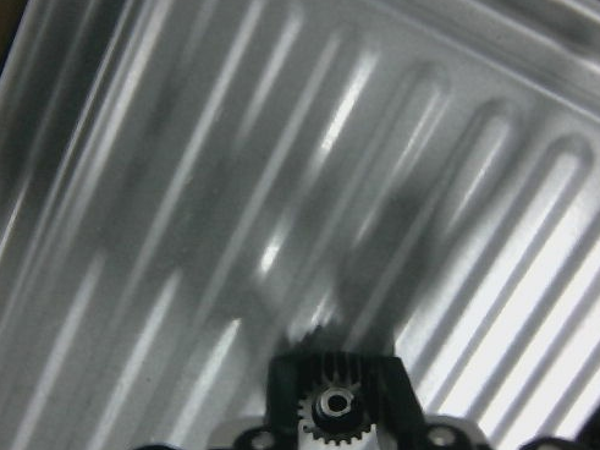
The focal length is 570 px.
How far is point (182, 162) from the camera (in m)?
0.146
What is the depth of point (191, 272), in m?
0.153
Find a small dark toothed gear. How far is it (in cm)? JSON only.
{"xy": [332, 407], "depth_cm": 14.8}
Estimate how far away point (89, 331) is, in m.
0.158
